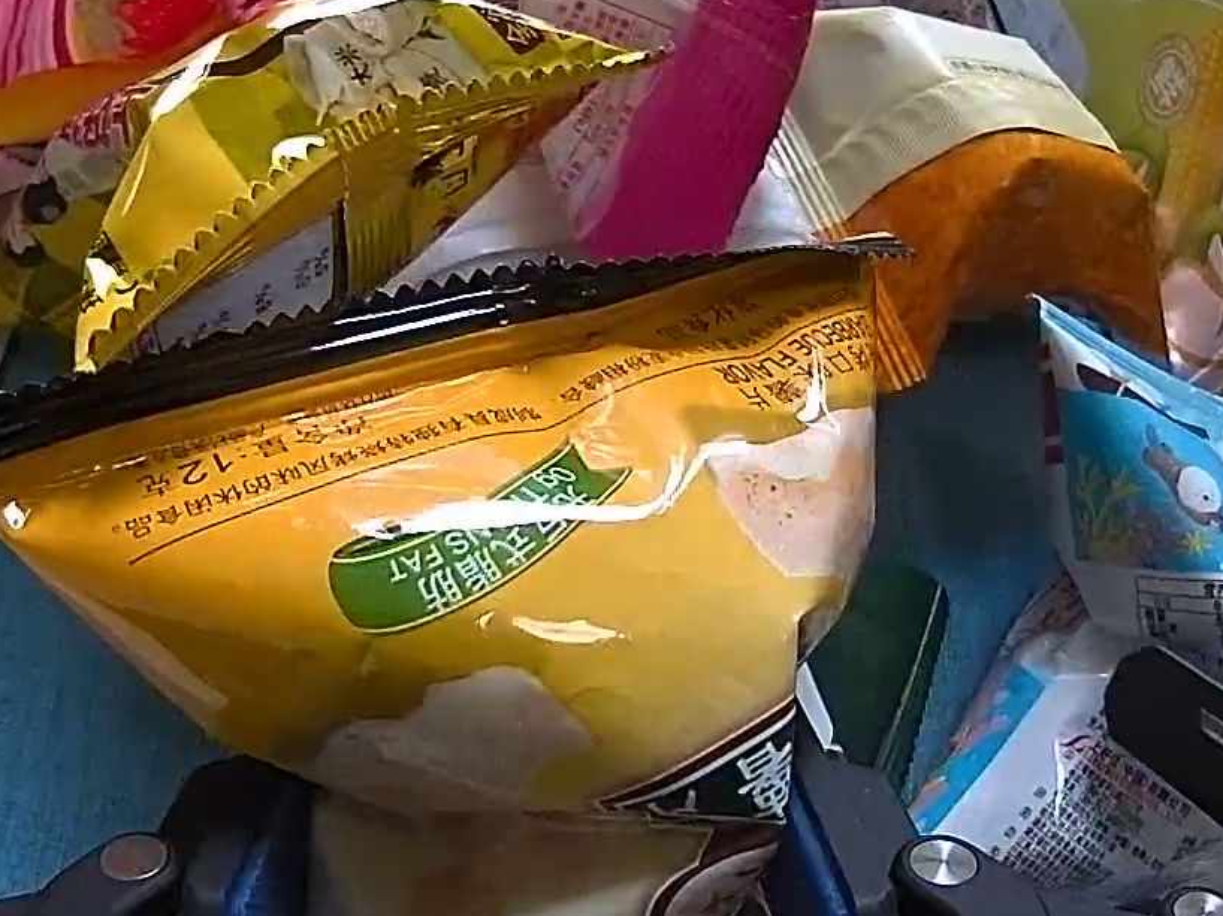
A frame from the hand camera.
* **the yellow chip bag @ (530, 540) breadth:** 47 millimeters.
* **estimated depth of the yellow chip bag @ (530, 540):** 77 millimeters.
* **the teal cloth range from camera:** 122 millimeters.
